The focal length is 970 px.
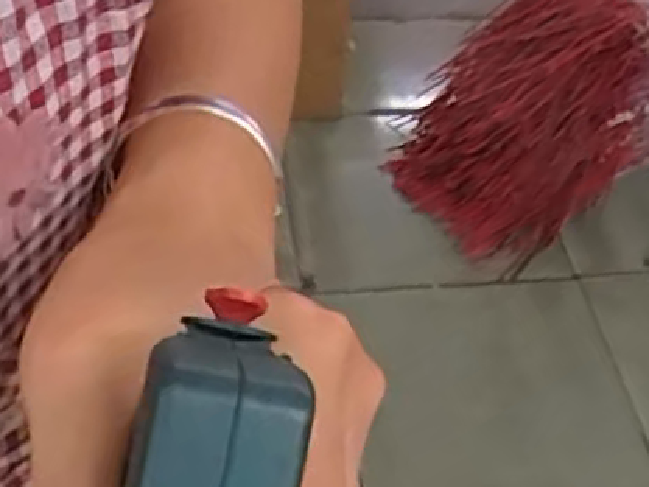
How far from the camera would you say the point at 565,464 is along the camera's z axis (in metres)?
1.327

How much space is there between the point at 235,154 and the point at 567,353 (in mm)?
1150

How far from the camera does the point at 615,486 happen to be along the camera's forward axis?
123.1cm

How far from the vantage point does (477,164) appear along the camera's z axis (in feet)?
4.903

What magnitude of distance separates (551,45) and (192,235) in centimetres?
140.3

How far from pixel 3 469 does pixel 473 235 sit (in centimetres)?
119.8

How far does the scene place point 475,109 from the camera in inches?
59.69

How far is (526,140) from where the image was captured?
1466 millimetres

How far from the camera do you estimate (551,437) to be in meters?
1.368

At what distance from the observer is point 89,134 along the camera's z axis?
11.37 inches

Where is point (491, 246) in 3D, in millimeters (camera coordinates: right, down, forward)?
(261, 6, 1505)

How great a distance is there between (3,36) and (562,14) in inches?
58.92

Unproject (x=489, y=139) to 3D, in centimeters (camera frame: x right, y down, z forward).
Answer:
(25.3, -15.8, 148.6)

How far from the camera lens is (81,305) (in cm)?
21.9

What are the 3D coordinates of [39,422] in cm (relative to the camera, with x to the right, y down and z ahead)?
(-6.1, 3.9, 21.0)

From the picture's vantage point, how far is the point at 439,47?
2025 mm

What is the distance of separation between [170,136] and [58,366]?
110 millimetres
